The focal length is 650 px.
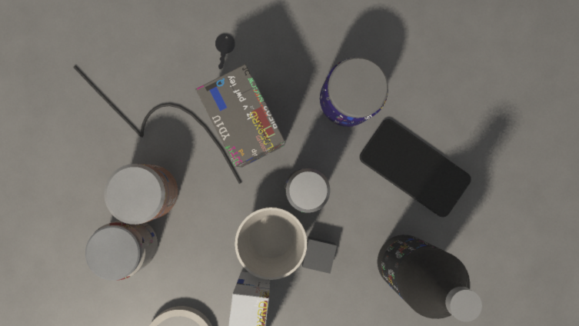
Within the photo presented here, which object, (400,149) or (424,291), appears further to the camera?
(400,149)

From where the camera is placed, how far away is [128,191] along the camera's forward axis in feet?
2.604

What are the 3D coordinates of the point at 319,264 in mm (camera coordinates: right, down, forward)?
(40, 135, 868)

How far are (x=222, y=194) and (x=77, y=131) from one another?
0.219 metres

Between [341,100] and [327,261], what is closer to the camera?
[341,100]

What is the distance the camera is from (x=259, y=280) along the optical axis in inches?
33.45

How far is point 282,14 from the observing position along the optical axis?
91.0 cm

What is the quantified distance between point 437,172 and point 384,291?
7.18 inches

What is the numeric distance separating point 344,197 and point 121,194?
304 mm

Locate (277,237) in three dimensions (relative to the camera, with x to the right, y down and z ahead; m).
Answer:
(-0.016, 0.103, 0.902)

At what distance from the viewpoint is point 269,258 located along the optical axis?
2.944 feet

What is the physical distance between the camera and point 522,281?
91.0 cm

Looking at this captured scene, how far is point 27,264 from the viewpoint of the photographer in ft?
2.951

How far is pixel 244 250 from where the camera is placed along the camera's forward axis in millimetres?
849

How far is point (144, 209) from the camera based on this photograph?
794mm

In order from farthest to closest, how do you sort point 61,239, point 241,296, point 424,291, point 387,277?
1. point 61,239
2. point 387,277
3. point 241,296
4. point 424,291

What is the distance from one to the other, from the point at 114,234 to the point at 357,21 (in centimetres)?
43.7
